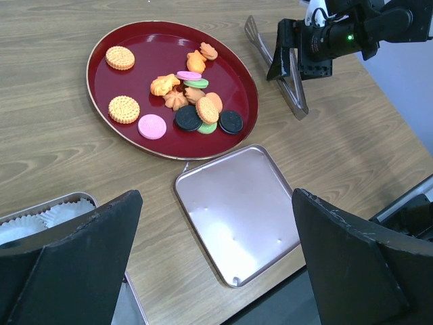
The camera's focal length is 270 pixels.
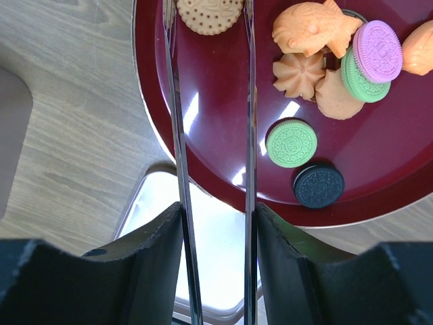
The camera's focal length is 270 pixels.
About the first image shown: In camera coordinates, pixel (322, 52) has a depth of 45.5cm.
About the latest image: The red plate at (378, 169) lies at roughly 24.1cm from the camera.
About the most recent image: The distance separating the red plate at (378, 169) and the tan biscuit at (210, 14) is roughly 19.7cm.
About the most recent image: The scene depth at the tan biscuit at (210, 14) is 18.2cm.
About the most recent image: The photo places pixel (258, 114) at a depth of 22.3cm.
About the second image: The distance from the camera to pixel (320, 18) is 17.3cm.
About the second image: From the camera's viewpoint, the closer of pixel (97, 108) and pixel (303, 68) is pixel (303, 68).
